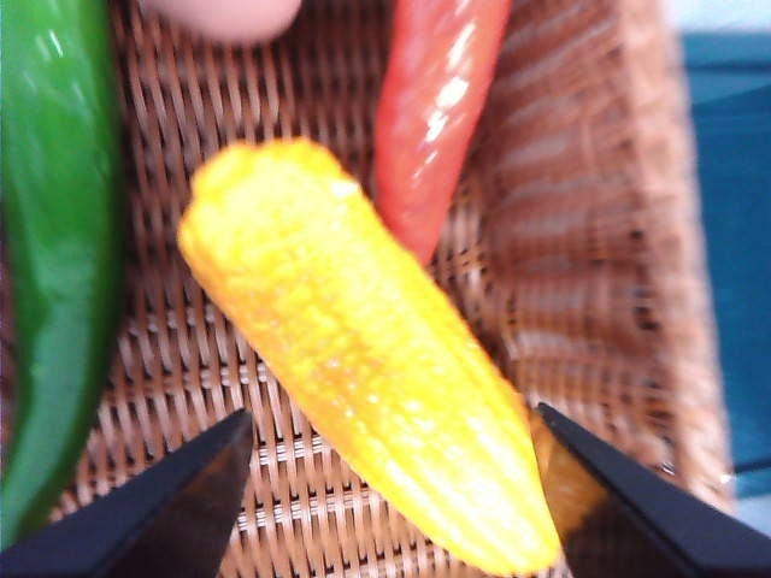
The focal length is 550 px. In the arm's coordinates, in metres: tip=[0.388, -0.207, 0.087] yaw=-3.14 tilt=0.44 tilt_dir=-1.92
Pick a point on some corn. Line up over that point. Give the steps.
Corn: at (360, 397)
Spot straight below the gripper: (396, 418)
Offset right in the picture ≈ -0.009 m
Offset up in the picture ≈ 0.005 m
Picture right, in the arm's axes = (cos(yaw), sin(yaw)) = (cos(-3.14), sin(-3.14)) = (-1.000, -0.002)
Picture up, in the arm's axes = (-sin(yaw), cos(yaw)) = (0.002, -1.000)
Move = offset right * picture right + offset up * picture up = -0.009 * (-1.000, -0.002) + 0.005 * (0.002, -1.000) = (0.009, -0.005) m
Goal = tip + move = (0.388, -0.207) + (0.009, -0.005) = (0.397, -0.212) m
Distance to move = sqrt(0.009^2 + (-0.005)^2) = 0.010 m
Lined up before moving (within 0.02 m)? 0.010 < 0.02, so yes
